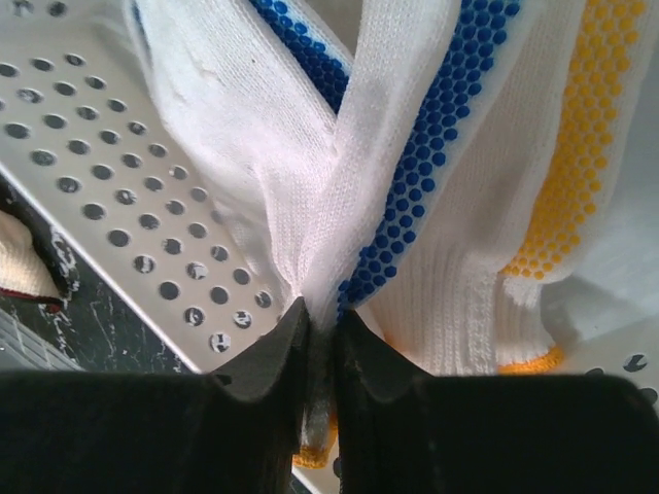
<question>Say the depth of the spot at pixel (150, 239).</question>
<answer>Around 17.3 centimetres.</answer>
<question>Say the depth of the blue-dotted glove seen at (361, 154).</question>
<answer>Around 11.7 centimetres.</answer>
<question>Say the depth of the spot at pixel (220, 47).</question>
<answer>Around 12.9 centimetres.</answer>
